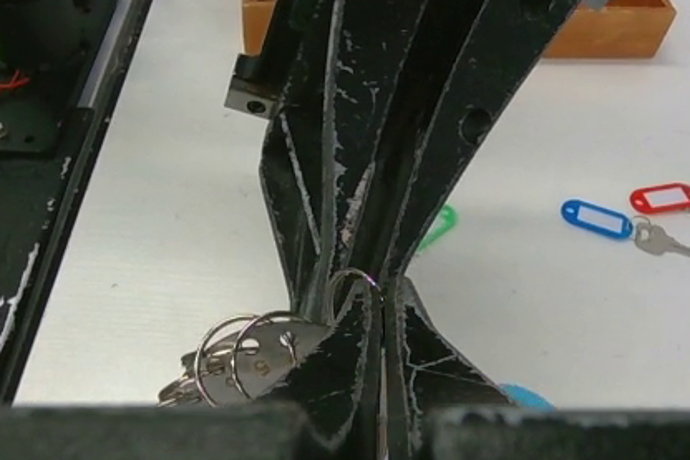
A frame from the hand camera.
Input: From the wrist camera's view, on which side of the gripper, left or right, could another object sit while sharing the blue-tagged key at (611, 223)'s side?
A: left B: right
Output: B: right
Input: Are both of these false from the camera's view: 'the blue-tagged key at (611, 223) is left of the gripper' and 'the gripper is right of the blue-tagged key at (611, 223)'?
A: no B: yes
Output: B: yes
